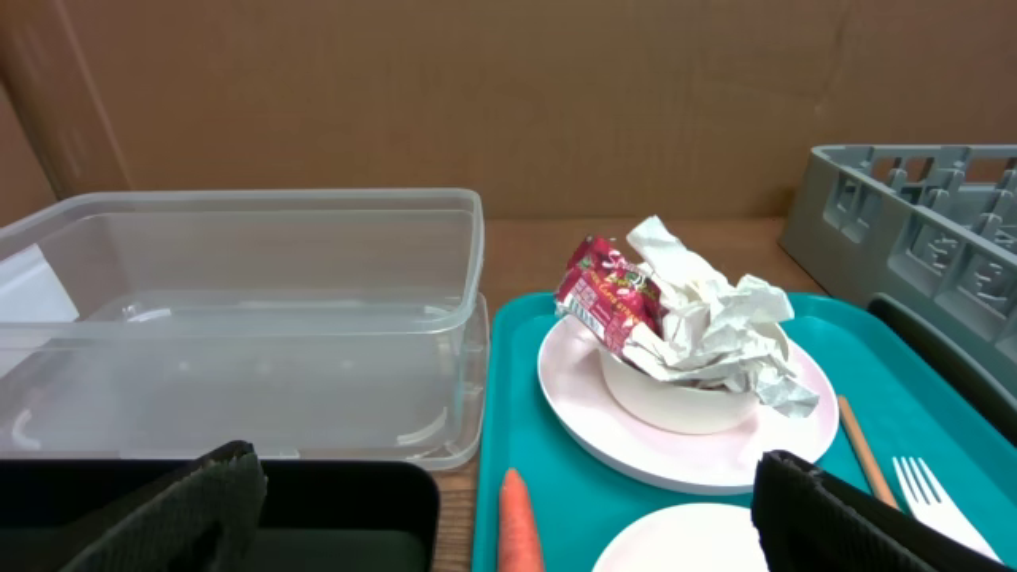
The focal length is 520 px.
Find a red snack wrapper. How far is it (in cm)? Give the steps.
Pixel: (609, 294)
Opposite edges: (569, 259), (638, 323)
Apparent size = √((638 - 569)² + (323 - 259)²) = 94 px
Physical size ≈ 5.8 cm
Distance from the camera = focal length × physical size / apparent size = 520 × 5.8 / 94 = 32.1 cm
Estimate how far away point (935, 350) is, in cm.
34.9
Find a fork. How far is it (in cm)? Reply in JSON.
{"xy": [933, 509], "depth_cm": 26.4}
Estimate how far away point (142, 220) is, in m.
0.402
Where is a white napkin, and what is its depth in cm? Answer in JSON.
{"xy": [715, 350], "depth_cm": 26.2}
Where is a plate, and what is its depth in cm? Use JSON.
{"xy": [687, 463], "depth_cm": 29.0}
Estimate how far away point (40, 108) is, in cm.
55.4
